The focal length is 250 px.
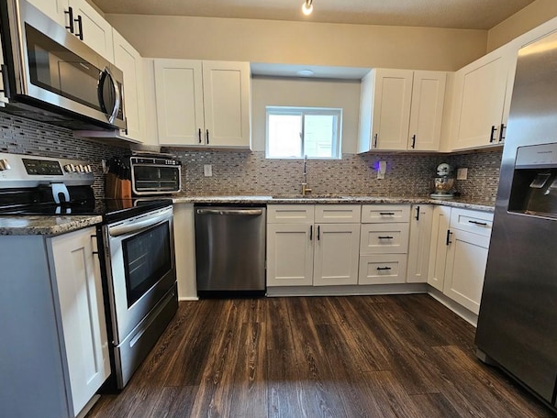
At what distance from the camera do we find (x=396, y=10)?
2.22 metres

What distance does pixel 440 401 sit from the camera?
1247mm

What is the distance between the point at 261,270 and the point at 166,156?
1.33 metres

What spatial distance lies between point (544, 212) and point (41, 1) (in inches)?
104

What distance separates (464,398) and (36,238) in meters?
2.05

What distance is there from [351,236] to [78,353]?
6.51ft

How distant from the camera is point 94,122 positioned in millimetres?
1545

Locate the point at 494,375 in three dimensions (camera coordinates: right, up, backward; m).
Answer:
(1.24, -0.96, -1.43)

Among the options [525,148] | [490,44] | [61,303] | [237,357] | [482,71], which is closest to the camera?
[61,303]

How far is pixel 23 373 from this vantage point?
3.21ft

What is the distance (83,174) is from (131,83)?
32.7 inches

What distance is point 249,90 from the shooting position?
230cm

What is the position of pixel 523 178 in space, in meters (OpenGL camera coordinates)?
(1.28, 0.16, -1.31)

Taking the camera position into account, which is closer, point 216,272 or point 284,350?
point 284,350

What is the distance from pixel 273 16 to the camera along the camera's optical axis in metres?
2.33

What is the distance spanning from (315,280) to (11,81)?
2.26 metres

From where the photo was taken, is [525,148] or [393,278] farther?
[393,278]

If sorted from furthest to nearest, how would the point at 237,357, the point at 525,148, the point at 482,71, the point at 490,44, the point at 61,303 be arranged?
the point at 490,44 → the point at 482,71 → the point at 237,357 → the point at 525,148 → the point at 61,303

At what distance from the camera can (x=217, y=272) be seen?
223cm

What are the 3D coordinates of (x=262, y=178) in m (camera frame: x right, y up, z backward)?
(-0.17, 0.33, -2.70)

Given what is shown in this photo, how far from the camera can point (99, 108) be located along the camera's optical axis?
4.94 ft

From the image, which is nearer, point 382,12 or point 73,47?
point 73,47

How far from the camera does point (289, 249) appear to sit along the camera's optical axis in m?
2.26
